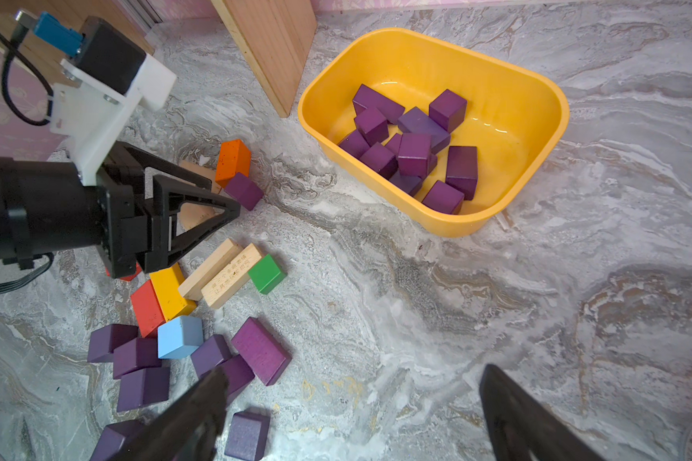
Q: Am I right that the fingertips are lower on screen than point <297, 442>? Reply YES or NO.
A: NO
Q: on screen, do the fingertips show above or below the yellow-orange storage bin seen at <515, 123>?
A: below
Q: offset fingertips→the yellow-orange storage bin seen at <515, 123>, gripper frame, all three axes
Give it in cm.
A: right: 17.2 / up: 5.8 / forward: 23.5
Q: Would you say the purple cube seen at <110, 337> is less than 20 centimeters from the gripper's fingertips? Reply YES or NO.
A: NO
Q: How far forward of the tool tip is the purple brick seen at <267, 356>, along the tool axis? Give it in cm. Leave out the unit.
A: 11.3
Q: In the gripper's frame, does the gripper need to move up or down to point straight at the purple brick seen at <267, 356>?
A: down
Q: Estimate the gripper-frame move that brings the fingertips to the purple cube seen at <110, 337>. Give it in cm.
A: left: 26.0 / down: 13.6 / forward: 14.3
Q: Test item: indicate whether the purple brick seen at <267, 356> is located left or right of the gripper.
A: left
